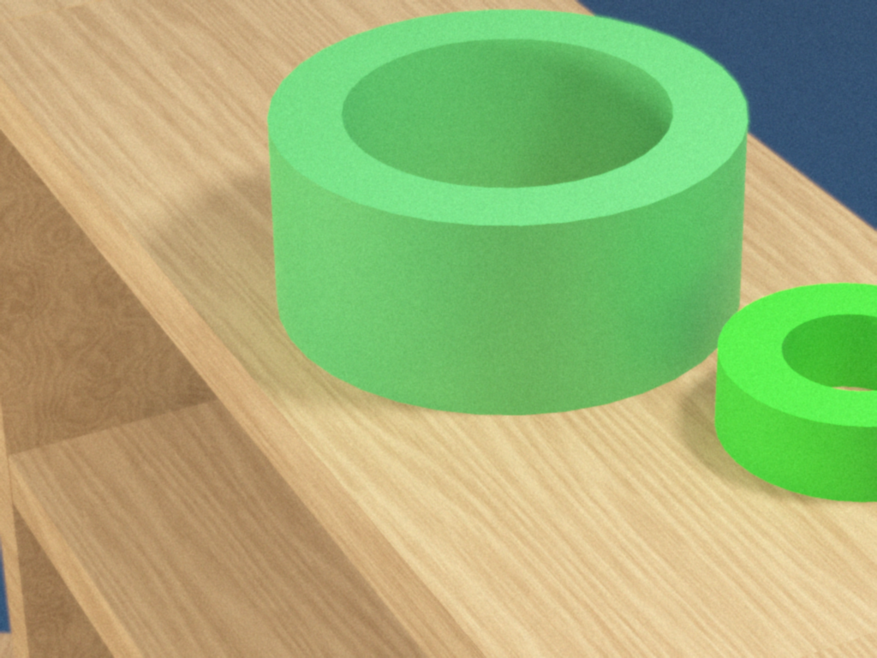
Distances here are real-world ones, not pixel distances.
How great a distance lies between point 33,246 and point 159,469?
0.080m

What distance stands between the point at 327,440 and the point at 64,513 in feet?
0.818

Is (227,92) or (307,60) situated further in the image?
(227,92)

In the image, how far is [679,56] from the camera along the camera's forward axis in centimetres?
68.3

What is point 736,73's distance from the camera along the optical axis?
10.184ft

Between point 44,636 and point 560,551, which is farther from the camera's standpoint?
point 44,636

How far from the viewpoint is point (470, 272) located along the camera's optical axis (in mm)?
620

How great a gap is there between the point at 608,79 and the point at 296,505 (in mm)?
225

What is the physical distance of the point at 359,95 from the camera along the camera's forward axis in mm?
676

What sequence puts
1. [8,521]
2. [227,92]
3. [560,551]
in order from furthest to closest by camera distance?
[8,521] → [227,92] → [560,551]

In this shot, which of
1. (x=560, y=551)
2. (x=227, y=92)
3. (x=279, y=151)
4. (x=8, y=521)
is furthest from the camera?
(x=8, y=521)

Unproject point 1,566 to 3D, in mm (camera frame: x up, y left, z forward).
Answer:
(-193, 356, 2344)

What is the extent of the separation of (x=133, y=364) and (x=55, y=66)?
0.429ft

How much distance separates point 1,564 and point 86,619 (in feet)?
4.720

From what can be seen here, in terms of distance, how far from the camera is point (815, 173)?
290.4 cm

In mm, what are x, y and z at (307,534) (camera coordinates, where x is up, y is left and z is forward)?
(-61, 39, 851)

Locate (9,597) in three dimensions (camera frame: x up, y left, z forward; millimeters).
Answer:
(-87, 139, 934)

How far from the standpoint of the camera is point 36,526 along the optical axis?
0.879 m

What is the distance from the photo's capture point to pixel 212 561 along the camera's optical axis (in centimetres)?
84.0

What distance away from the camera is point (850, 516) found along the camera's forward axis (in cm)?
60.3

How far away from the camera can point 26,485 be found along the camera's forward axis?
0.877 m

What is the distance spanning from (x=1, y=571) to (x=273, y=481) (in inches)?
59.17
